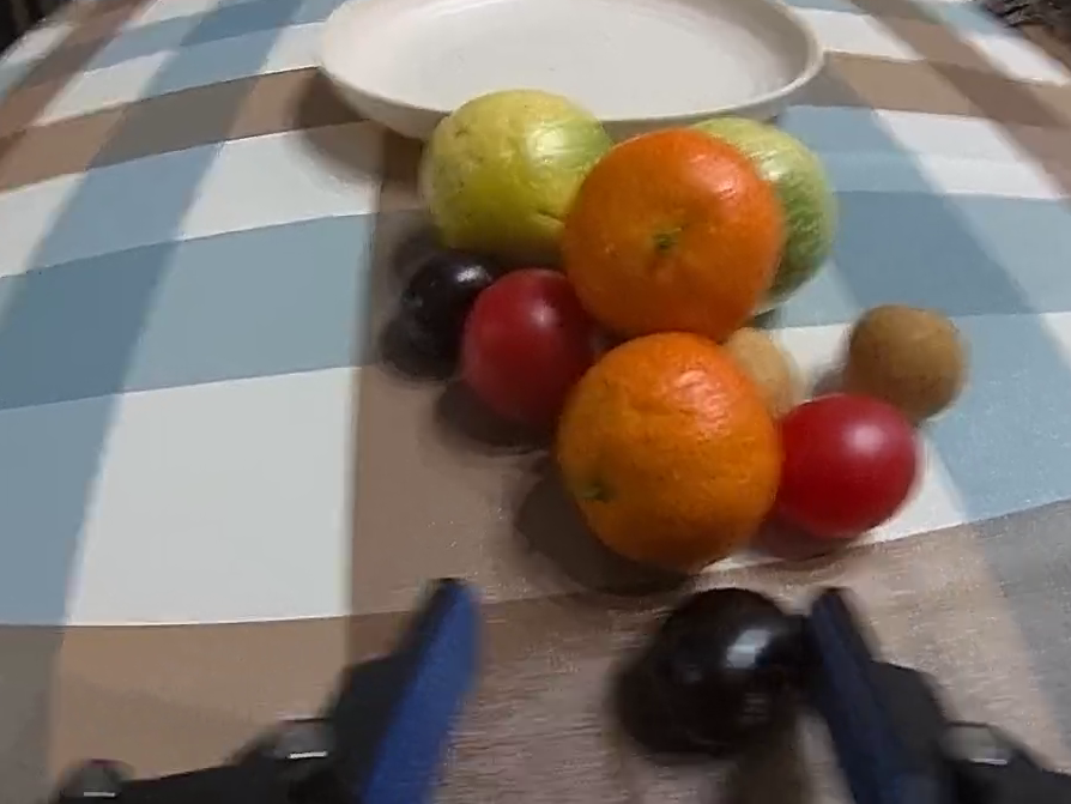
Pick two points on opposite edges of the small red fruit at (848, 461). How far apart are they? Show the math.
True span ≈ 2.7 cm
Edge pixels: (844, 537), (853, 394)
Apparent span = √((853 - 844)² + (537 - 394)²) = 143 px
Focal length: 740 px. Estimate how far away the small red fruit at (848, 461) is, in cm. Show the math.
Depth = focal length × true span / apparent span = 740 × 2.7 / 143 = 14.0 cm
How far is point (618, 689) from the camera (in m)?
0.124
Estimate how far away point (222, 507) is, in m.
0.140
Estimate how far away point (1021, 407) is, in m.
0.178
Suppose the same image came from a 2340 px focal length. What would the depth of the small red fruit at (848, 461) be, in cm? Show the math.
Depth = focal length × true span / apparent span = 2340 × 2.7 / 143 = 44.2 cm
